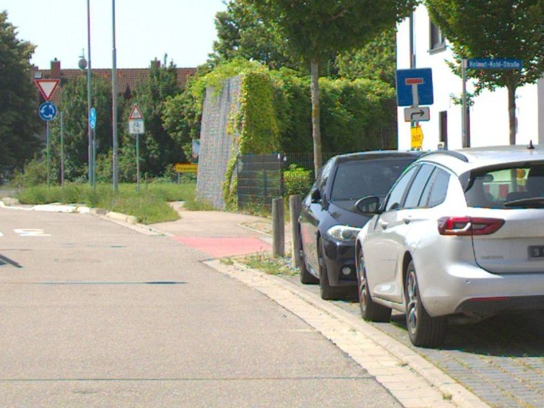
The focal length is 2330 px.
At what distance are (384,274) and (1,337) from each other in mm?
3430

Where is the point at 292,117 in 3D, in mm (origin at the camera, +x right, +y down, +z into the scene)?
(556, -2311, 62647)

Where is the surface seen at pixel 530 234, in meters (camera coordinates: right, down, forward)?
(1.84, 0.22, 16.56)

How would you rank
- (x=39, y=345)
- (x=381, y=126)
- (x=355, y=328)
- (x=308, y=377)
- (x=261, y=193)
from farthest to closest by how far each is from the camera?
1. (x=381, y=126)
2. (x=261, y=193)
3. (x=355, y=328)
4. (x=39, y=345)
5. (x=308, y=377)

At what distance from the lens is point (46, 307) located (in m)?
22.8

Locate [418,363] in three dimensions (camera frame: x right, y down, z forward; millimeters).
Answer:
(1055, 1137, 16792)

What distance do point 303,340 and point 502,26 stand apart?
19.3m

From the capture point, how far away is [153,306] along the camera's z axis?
2283cm

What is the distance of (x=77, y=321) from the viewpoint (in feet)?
68.6

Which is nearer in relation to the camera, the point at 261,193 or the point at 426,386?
the point at 426,386

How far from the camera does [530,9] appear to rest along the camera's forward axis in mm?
37568

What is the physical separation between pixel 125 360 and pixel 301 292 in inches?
328

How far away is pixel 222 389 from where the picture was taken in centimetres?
1511

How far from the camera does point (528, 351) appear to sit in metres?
17.2

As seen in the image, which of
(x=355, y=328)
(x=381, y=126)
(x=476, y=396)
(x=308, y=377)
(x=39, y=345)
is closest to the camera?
(x=476, y=396)

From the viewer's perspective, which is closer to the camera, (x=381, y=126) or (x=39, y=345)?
(x=39, y=345)

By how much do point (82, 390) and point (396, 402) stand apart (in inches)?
82.6

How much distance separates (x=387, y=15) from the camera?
3055cm

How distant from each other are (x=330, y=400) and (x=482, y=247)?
2595mm

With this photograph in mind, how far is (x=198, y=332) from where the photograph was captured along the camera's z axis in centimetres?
1993

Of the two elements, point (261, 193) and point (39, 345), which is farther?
point (261, 193)

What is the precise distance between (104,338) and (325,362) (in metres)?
2.82

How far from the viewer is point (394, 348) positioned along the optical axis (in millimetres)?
18248
